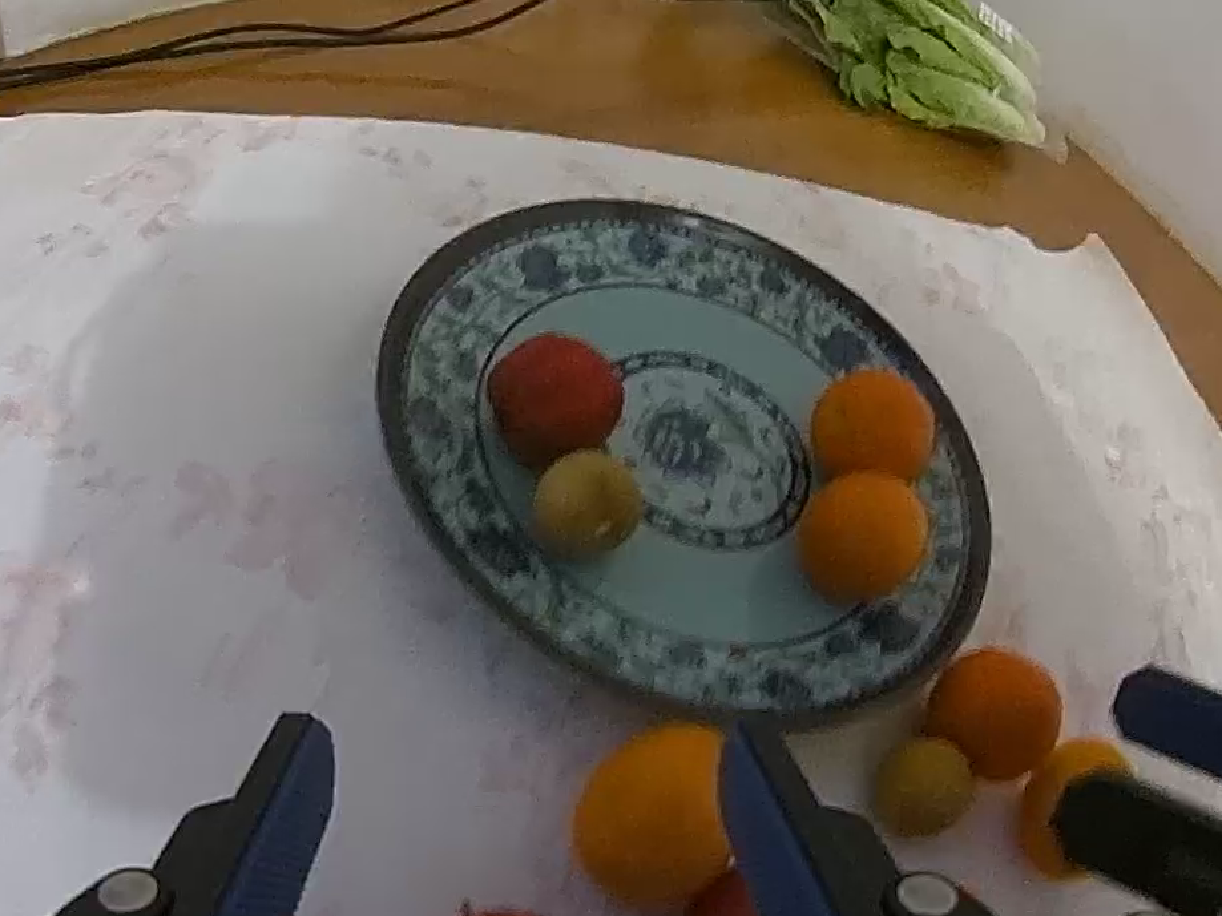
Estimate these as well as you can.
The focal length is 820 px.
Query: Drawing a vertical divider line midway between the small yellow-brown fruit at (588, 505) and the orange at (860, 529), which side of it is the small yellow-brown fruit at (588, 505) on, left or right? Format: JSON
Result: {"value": "left"}
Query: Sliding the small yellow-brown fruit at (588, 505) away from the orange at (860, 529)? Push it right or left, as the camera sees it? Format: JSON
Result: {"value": "left"}
